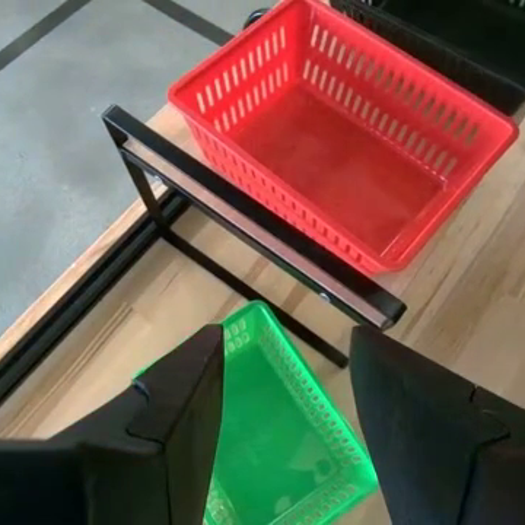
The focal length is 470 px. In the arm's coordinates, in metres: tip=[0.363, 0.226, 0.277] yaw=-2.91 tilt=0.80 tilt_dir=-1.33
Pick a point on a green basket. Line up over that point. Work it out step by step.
Green basket: at (293, 465)
Spot straight below the gripper: (271, 450)
Error right in the image ≈ 0.017 m
Error up in the image ≈ -0.011 m
Image right, in the arm's axes = (cos(yaw), sin(yaw)) = (cos(-2.91), sin(-2.91)) = (-0.973, -0.230)
Image up, in the arm's axes = (-sin(yaw), cos(yaw)) = (0.230, -0.973)
Move = error right * image right + error up * image up = 0.017 * (-0.973, -0.230) + (-0.011) * (0.230, -0.973) = (-0.019, 0.007) m
New position = tip + move = (0.363, 0.226) + (-0.019, 0.007) = (0.344, 0.233) m
Distance to move = sqrt((-0.019)^2 + 0.007^2) = 0.02025 m
Lined up before the move (within 0.02 m)? 0.02025 >= 0.02, so no
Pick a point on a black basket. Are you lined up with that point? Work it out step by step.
Black basket: at (500, 44)
Spot straight below the gripper: (271, 450)
Error right in the image ≈ 0.166 m
Error up in the image ≈ 0.259 m
Image right, in the arm's axes = (cos(yaw), sin(yaw)) = (cos(-2.91), sin(-2.91)) = (-0.973, -0.230)
Image up, in the arm's axes = (-sin(yaw), cos(yaw)) = (0.230, -0.973)
Move = error right * image right + error up * image up = 0.166 * (-0.973, -0.230) + 0.259 * (0.230, -0.973) = (-0.102, -0.290) m
New position = tip + move = (0.363, 0.226) + (-0.102, -0.290) = (0.261, -0.064) m
Distance to move = sqrt((-0.102)^2 + (-0.290)^2) = 0.307 m
Lined up (within 0.02 m)? 0.307 >= 0.02, so no
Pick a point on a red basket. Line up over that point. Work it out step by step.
Red basket: at (334, 129)
Spot straight below the gripper: (271, 450)
Error right in the image ≈ 0.048 m
Error up in the image ≈ 0.213 m
Image right, in the arm's axes = (cos(yaw), sin(yaw)) = (cos(-2.91), sin(-2.91)) = (-0.973, -0.230)
Image up, in the arm's axes = (-sin(yaw), cos(yaw)) = (0.230, -0.973)
Move = error right * image right + error up * image up = 0.048 * (-0.973, -0.230) + 0.213 * (0.230, -0.973) = (0.002, -0.218) m
New position = tip + move = (0.363, 0.226) + (0.002, -0.218) = (0.365, 0.008) m
Distance to move = sqrt(0.002^2 + (-0.218)^2) = 0.218 m
Lined up before the move (within 0.02 m)? 0.218 >= 0.02, so no
